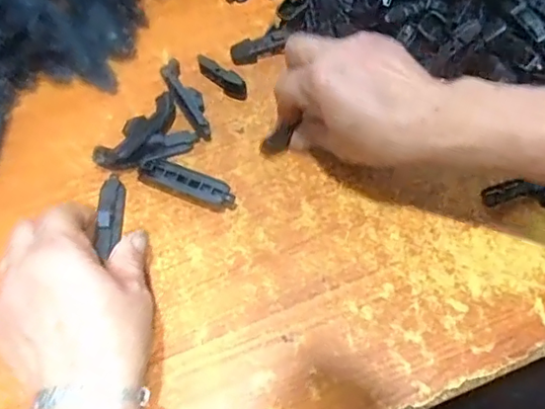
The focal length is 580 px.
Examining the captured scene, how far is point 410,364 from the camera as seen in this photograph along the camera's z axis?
36.3cm

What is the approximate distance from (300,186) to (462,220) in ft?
0.38

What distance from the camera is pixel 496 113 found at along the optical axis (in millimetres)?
323

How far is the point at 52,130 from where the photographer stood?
1.482ft

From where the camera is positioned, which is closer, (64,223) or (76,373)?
(76,373)

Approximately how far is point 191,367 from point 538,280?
0.770 ft

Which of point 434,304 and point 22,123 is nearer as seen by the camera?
point 434,304

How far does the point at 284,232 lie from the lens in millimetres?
407

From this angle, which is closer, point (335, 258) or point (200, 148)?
point (335, 258)

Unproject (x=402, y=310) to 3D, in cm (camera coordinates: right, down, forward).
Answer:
(8.5, 6.9, 38.0)

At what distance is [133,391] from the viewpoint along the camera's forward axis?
0.29 meters

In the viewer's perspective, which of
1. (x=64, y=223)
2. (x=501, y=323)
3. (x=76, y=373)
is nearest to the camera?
(x=76, y=373)

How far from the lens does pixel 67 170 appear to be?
17.11 inches

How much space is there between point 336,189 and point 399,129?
9.0cm

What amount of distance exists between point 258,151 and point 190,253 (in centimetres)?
9.4

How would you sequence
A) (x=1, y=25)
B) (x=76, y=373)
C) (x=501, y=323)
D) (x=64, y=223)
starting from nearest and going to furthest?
(x=76, y=373), (x=64, y=223), (x=501, y=323), (x=1, y=25)

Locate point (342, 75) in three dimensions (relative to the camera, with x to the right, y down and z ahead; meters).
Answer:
(0.042, -0.077, 0.349)

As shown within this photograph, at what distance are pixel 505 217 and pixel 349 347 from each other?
0.479 feet

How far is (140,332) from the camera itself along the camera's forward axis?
1.030 ft

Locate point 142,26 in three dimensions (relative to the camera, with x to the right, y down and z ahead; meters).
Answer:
(-0.109, -0.150, 0.491)

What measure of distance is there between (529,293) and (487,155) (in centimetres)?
11.1

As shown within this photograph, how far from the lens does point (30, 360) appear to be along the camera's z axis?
29.8cm

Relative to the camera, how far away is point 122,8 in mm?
479
